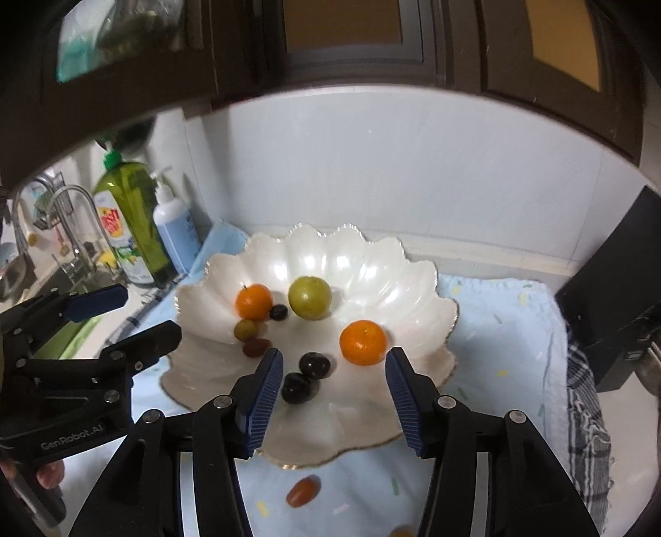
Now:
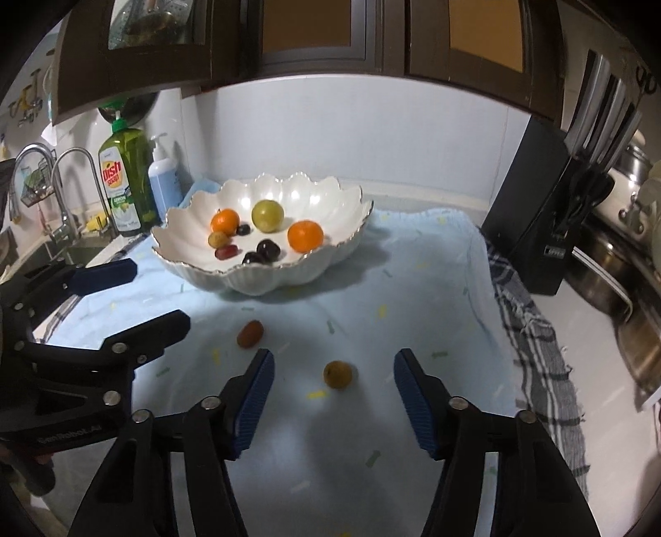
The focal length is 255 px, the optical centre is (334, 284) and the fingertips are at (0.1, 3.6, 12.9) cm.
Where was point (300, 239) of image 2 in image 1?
[358, 353]
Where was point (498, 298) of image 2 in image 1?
[570, 410]
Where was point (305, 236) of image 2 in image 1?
[365, 350]
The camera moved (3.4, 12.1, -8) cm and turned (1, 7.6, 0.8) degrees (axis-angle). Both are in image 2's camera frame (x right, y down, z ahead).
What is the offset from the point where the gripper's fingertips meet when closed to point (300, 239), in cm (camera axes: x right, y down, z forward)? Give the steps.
Match in image 1: (358, 353)
Lens distortion: small
Corrected for the turn = (358, 353) rotated by (-1, -7.6, -0.8) degrees = (325, 357)
Shift in y = 357 - 239 = 118 px
Pixels from centre = 357 - 284 = 73 px
Depth = (focal length * move down - pixels from centre * move ahead) / shift = (255 * 12.1 - 73 * (-8)) / 118 = (3085.5 - (-584)) / 118 = 3669.5 / 118 = 31.1 cm
Right of the camera = (x - centre x) * depth / focal length = (300 - 334) * 31.1 / 255 = -4.1 cm
Down from the camera = (y - centre y) * depth / focal length = (239 - 284) * 31.1 / 255 = -5.5 cm
From the fingertips = (right, down, depth) - fingertips = (-4.1, -5.5, 31.1) - (0.1, 3.6, 12.9) = (-4.2, -9.1, 18.2) cm
Between the fingers? no
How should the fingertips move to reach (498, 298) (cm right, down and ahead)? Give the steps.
Match in image 1: (570, 410)
Lens distortion: too large to triangulate
Depth: about 27.2 cm
Right of the camera: about 20.6 cm
Down from the camera: about 1.8 cm
From the fingertips = (right, down, depth) - fingertips = (20.6, 1.8, 27.2) - (0.1, 3.6, 12.9) = (20.5, -1.8, 14.3) cm
Between the fingers? no
